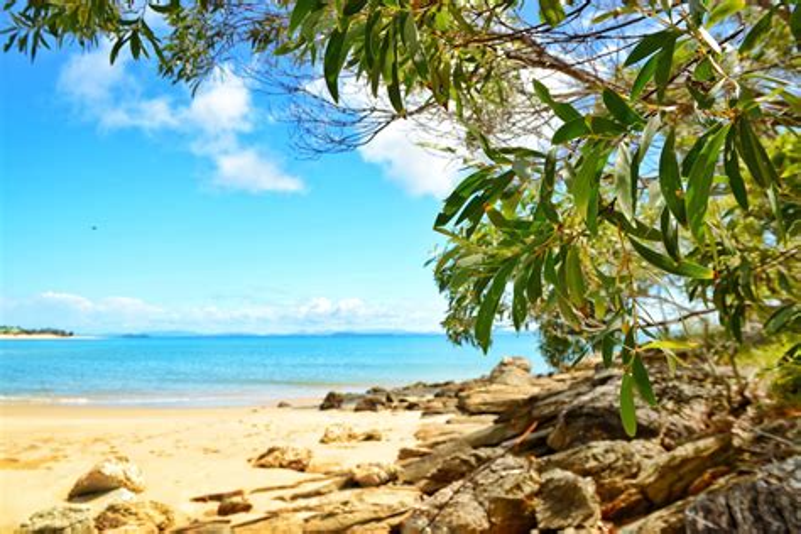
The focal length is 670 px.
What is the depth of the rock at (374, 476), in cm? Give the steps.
Endpoints: (350, 476), (397, 473)
Actual size ≈ 36.8 cm
Apparent size = √((397 − 350)² + (476 − 473)²) = 47 px
Depth = focal length × actual size ÷ apparent size = 670 × 36.8 ÷ 47 = 524.6 cm
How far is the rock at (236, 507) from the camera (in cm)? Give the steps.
Endpoints: (216, 512), (252, 504)
Actual size ≈ 28.1 cm
Apparent size = √((252 − 216)² + (512 − 504)²) = 37 px
Depth = focal length × actual size ÷ apparent size = 670 × 28.1 ÷ 37 = 508.8 cm
